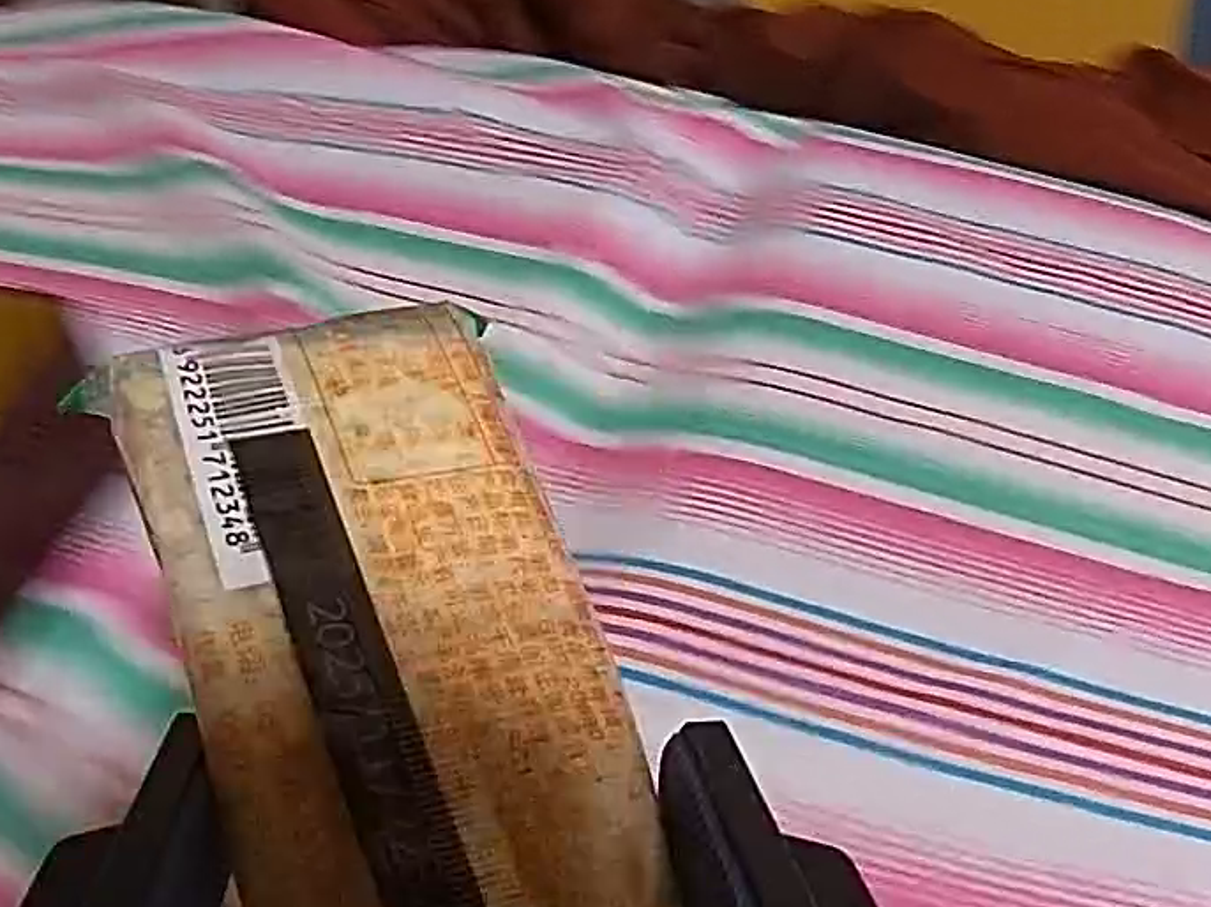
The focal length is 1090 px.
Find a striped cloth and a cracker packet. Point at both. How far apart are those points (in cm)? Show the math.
Striped cloth: at (1192, 604), depth ≈ 21.7 cm
Cracker packet: at (428, 770), depth ≈ 10.7 cm
Offset in the image plane ≈ 18.3 cm
Depth offset = 21.7 − 10.7 = 11.0 cm
Straight-line distance = √(offset in the image plane² + depth offset²) = √(18.3² + 11.0²) = 21.4 cm
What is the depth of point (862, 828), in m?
0.19
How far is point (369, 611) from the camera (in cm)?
11.6
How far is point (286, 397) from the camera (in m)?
0.13
